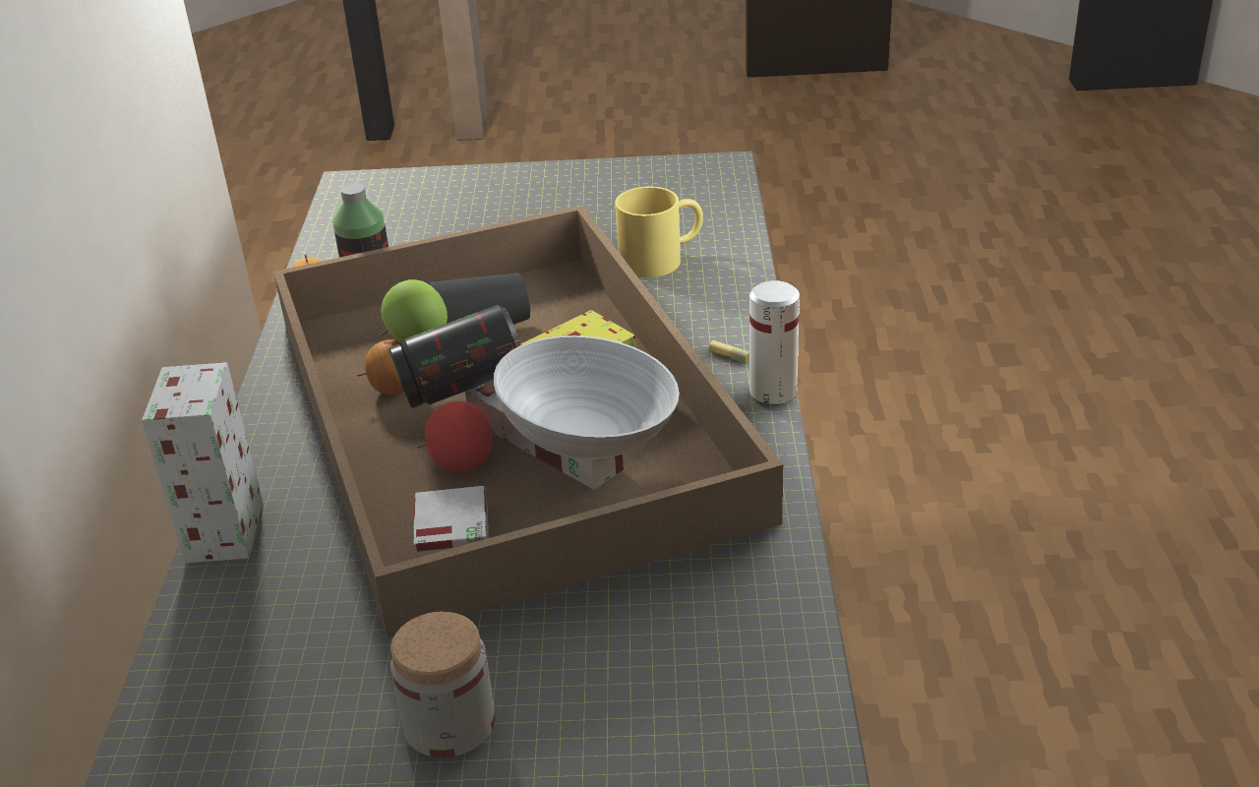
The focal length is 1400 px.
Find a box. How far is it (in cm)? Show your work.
Pixel: (449, 519)
Edges: (414, 525), (487, 517)
Size in the image = sqrt((487 - 414)^2 + (525 - 517)^2) = 73 px
Real size: about 7.2 cm
Depth = focal length * real size / size in the image = 1400 * 7.2 / 73 = 138.1 cm
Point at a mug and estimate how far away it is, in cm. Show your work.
Pixel: (652, 229)
Edges: (659, 187), (659, 275)
Size in the image = 275 - 187 = 88 px
Real size: about 11.9 cm
Depth = focal length * real size / size in the image = 1400 * 11.9 / 88 = 189.3 cm
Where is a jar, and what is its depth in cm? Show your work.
Pixel: (442, 684)
Edges: (430, 612), (454, 756)
Size in the image = sqrt((454 - 430)^2 + (756 - 612)^2) = 146 px
Real size: about 12.0 cm
Depth = focal length * real size / size in the image = 1400 * 12.0 / 146 = 115.1 cm
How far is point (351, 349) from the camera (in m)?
1.696
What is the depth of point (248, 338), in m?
2.218
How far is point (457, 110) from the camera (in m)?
3.579
